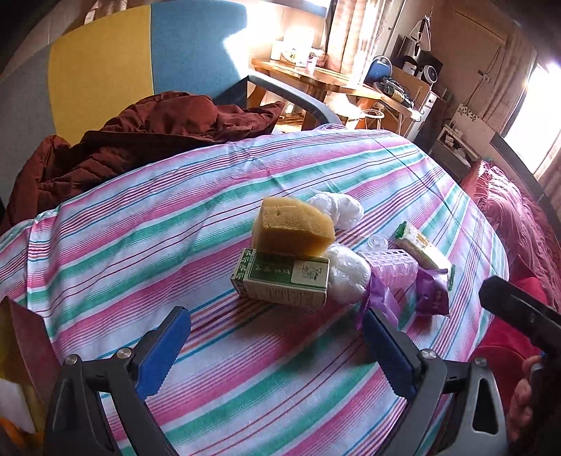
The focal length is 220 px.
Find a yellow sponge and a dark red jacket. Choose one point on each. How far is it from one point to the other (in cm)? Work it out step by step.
Yellow sponge: pixel (293, 226), depth ~ 15.3 cm
Dark red jacket: pixel (140, 140), depth ~ 28.0 cm
Offset in the image plane ~ 29.0 cm
Depth offset = 28.0 - 15.3 = 12.7 cm
Total distance = sqrt(offset in the image plane**2 + depth offset**2) = sqrt(29.0**2 + 12.7**2) = 31.7 cm
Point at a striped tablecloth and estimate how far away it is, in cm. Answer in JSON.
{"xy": [147, 246], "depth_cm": 18.4}
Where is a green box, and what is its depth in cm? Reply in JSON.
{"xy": [282, 277], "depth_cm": 15.5}
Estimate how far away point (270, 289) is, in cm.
15.7
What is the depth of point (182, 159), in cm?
26.4
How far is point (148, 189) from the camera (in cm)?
22.4
